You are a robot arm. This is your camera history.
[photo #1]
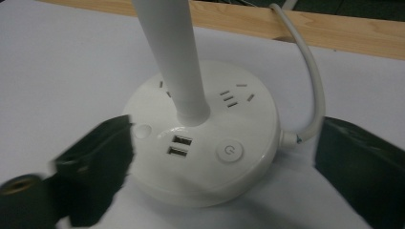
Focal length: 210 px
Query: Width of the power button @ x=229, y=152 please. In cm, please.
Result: The power button @ x=229, y=152: about 1.5 centimeters.
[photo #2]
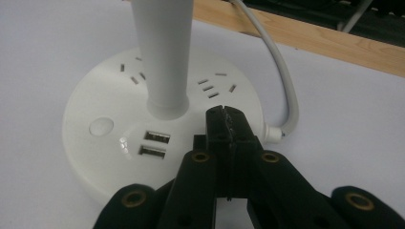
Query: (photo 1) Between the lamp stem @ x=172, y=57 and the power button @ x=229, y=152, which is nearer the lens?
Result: Pretty sure it's the lamp stem.
